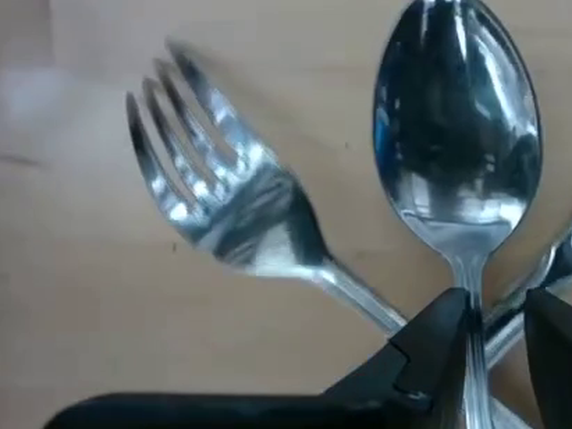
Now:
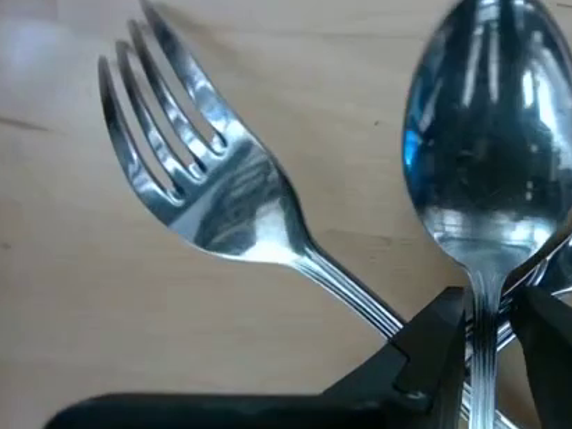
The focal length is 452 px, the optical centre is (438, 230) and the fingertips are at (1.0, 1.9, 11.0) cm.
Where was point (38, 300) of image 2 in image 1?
[38, 324]
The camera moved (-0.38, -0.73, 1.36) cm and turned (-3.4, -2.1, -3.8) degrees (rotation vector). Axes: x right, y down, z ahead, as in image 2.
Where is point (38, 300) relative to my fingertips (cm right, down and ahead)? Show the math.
Same point in image 1: (38, 324)
Lens distortion: small
Without the rotation = (38, 324) rotated by (3.4, 2.1, 3.8) degrees = (66, 269)
Shift in y = 269 − 300 = -31 px
Pixels from centre = 269 − 230 = 39 px
Depth = (focal length × move down − pixels from centre × move ahead) ÷ shift = (452 × (-0.73) − 39 × 1.36) ÷ (-31) = (-329.96 − 53.04) ÷ (-31) = -383 ÷ (-31) = 12.4 cm
Right of the camera = (x − centre x) × depth ÷ focal length = (38 − 438) × 12.4 ÷ 452 = -11.0 cm
Down from the camera = (y − centre y) × depth ÷ focal length = (300 − 230) × 12.4 ÷ 452 = 1.9 cm
From the fingertips = (right, down, depth) − fingertips = (-11.0, 1.9, 12.4) − (1.0, 1.9, 11.0) = (-12.0, 0.0, 1.4) cm
Between the fingers? no
